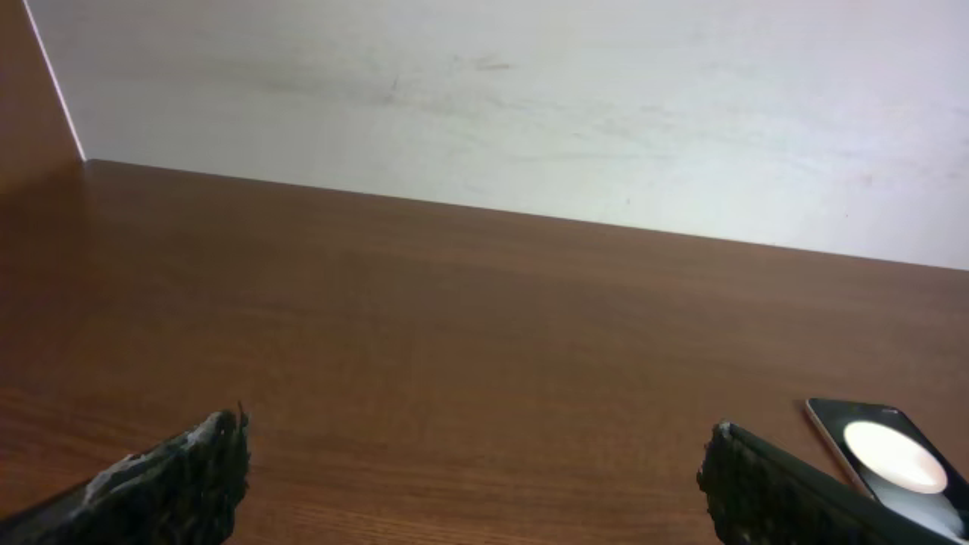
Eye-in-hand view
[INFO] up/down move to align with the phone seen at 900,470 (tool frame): down 18.0 centimeters
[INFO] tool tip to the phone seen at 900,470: 35.8 centimeters
